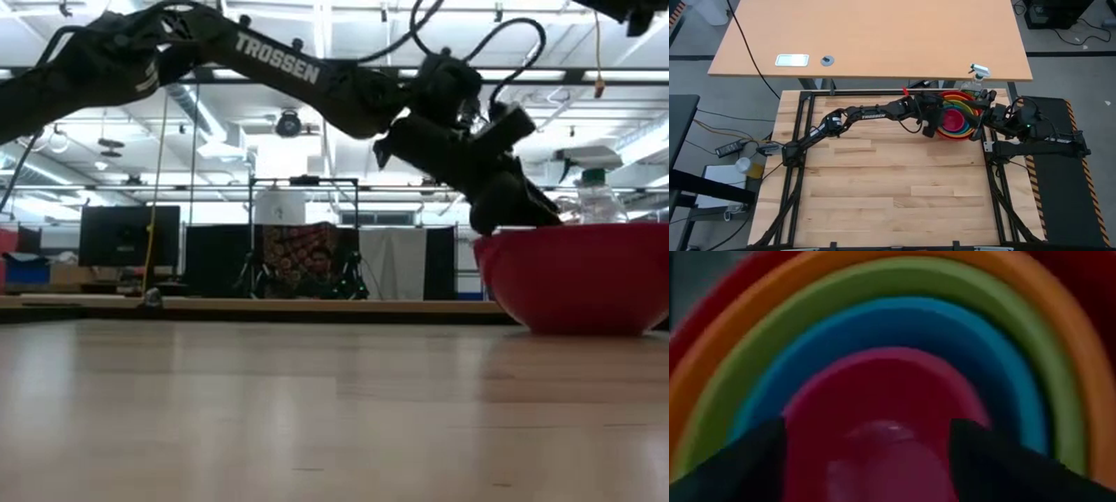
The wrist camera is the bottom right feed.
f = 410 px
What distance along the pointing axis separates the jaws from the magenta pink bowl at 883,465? 65 millimetres
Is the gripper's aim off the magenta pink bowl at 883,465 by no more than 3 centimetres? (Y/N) N
